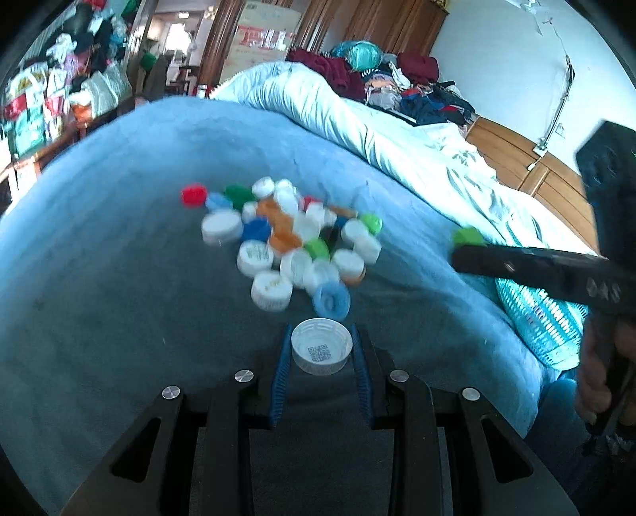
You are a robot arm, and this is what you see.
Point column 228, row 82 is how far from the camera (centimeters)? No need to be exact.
Approximately 86 cm.
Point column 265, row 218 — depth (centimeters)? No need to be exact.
Roughly 22 cm from the viewpoint.
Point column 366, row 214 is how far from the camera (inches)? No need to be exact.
Maybe 12 in.
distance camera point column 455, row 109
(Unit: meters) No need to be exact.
It's roughly 1.31 m from the lens.
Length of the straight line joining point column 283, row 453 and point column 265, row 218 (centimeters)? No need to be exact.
About 19 cm, straight-line.
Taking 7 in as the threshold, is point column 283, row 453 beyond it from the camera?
Nope
